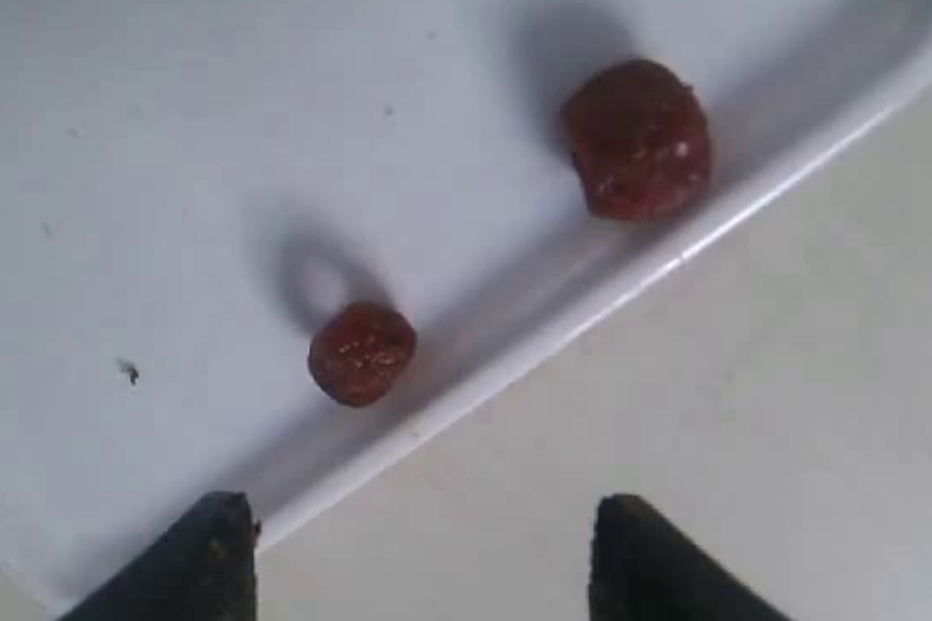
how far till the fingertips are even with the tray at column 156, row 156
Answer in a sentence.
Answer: For the fingertips to be even with the tray, the arm must advance 0.081 m.
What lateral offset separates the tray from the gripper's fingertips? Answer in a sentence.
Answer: Seen from the wrist camera, the tray is offset from the fingertips by 0.056 m left.
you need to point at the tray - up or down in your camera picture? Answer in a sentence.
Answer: To aim directly at the tray, the end effector must shift, in its own camera frame, up.
